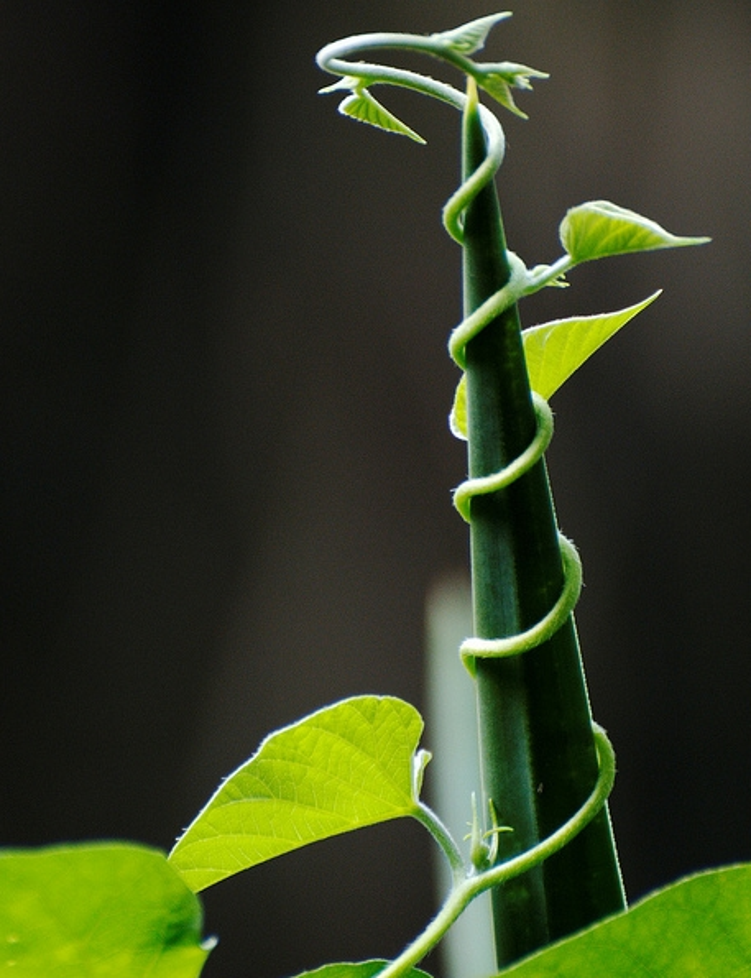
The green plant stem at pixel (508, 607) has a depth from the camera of 41 cm.
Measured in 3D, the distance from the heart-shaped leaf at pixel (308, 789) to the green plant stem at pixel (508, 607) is 9 cm.
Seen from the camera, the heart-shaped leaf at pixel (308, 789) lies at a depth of 46 cm.
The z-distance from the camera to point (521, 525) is 41 cm.
